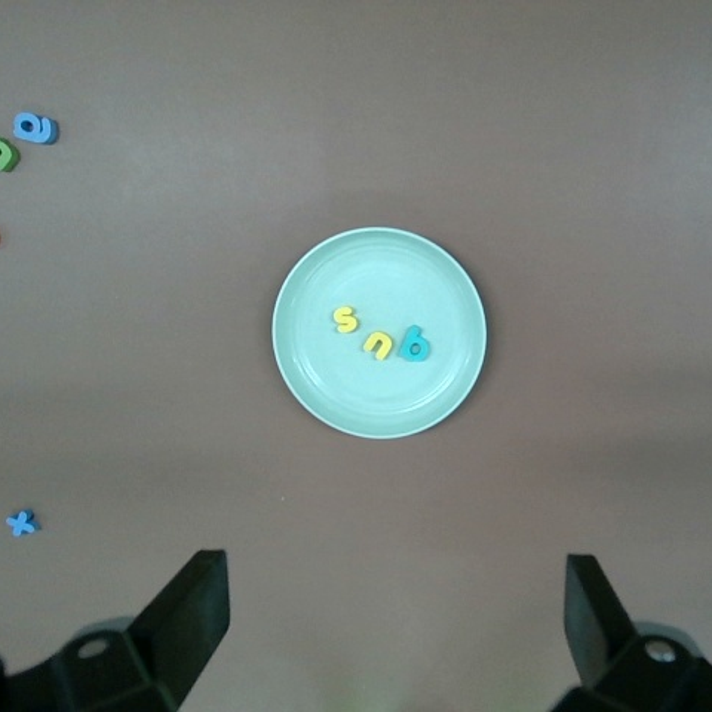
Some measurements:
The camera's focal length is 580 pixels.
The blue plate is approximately 0.199m in width.
